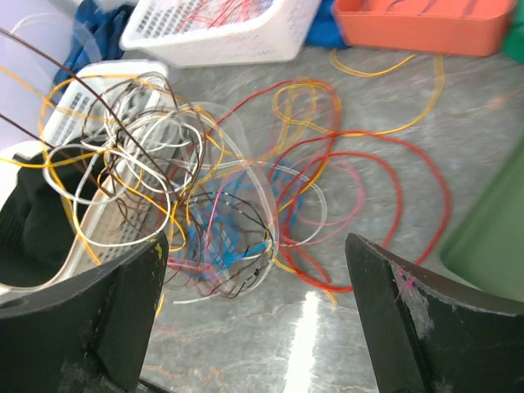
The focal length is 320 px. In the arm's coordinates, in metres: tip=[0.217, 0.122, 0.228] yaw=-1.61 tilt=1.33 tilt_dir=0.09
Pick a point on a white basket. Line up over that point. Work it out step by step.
White basket: pixel (272, 37)
Where the gripper would land: (360, 295)
Gap right in the picture ≈ -0.046 m
Gap up in the picture ≈ 0.299 m
Picture right, in the arm's axes = (cos(yaw), sin(yaw)) = (cos(-1.61), sin(-1.61)) = (-0.039, -0.999)
Picture up, in the arm's axes = (-sin(yaw), cos(yaw)) = (0.999, -0.039)
Move = gap right · picture right + gap up · picture up = -0.046 · (-0.039, -0.999) + 0.299 · (0.999, -0.039) = (0.300, 0.034) m
New position = tip + move = (0.217, 0.122) + (0.300, 0.034) = (0.517, 0.156) m
Length of the move = √(0.300² + 0.034²) = 0.302 m
Lined up already (within 0.02 m)? 0.302 ≥ 0.02, so no
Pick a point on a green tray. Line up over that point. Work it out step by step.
Green tray: pixel (483, 251)
Where the gripper would land: (360, 295)
Gap right in the picture ≈ 0.114 m
Gap up in the picture ≈ 0.028 m
Picture right, in the arm's axes = (cos(yaw), sin(yaw)) = (cos(-1.61), sin(-1.61)) = (-0.039, -0.999)
Picture up, in the arm's axes = (-sin(yaw), cos(yaw)) = (0.999, -0.039)
Move = gap right · picture right + gap up · picture up = 0.114 · (-0.039, -0.999) + 0.028 · (0.999, -0.039) = (0.024, -0.115) m
New position = tip + move = (0.217, 0.122) + (0.024, -0.115) = (0.241, 0.007) m
Length of the move = √(0.024² + (-0.115)²) = 0.117 m
Lined up already (within 0.02 m)? 0.117 ≥ 0.02, so no
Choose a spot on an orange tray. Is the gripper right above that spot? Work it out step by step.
Orange tray: pixel (468, 28)
Where the gripper would land: (360, 295)
Gap right in the picture ≈ 0.152 m
Gap up in the picture ≈ 0.241 m
Picture right, in the arm's axes = (cos(yaw), sin(yaw)) = (cos(-1.61), sin(-1.61)) = (-0.039, -0.999)
Picture up, in the arm's axes = (-sin(yaw), cos(yaw)) = (0.999, -0.039)
Move = gap right · picture right + gap up · picture up = 0.152 · (-0.039, -0.999) + 0.241 · (0.999, -0.039) = (0.235, -0.161) m
New position = tip + move = (0.217, 0.122) + (0.235, -0.161) = (0.452, -0.039) m
Length of the move = √(0.235² + (-0.161)²) = 0.285 m
Lined up (within 0.02 m)? 0.285 ≥ 0.02, so no
